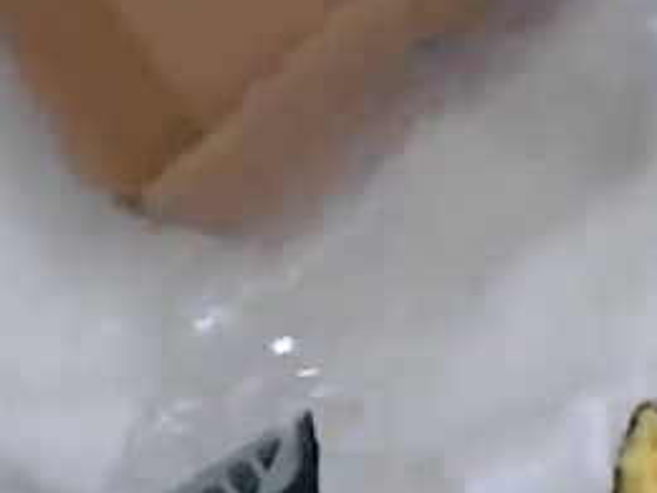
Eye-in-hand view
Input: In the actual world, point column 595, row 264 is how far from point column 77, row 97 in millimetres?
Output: A straight line from point column 595, row 264 to point column 77, row 97 would be 91 millimeters long.
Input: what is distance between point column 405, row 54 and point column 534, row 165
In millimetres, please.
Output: The distance from point column 405, row 54 to point column 534, row 165 is 30 millimeters.
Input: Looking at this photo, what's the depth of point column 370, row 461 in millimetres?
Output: Point column 370, row 461 lies at roughly 211 millimeters from the camera.
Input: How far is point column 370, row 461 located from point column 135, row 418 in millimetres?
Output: The estimated distance from point column 135, row 418 to point column 370, row 461 is 46 millimeters.
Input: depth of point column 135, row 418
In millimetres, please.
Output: The depth of point column 135, row 418 is 221 millimeters.
